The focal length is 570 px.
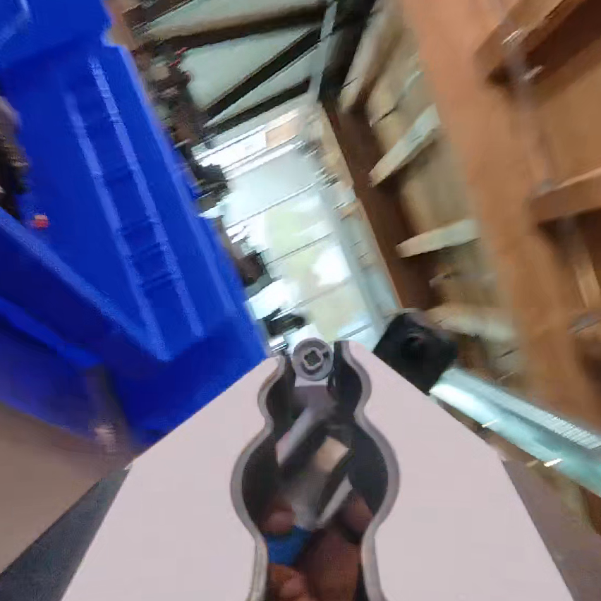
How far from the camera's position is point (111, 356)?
1.071ft

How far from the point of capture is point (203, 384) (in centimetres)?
39.5

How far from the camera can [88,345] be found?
310mm

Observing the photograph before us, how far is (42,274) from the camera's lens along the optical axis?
253 mm

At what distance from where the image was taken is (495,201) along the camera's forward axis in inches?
199.45

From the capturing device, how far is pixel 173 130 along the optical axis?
5.23 m

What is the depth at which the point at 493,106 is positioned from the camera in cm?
506.9

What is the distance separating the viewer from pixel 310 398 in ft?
0.73

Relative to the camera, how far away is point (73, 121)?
0.45 metres
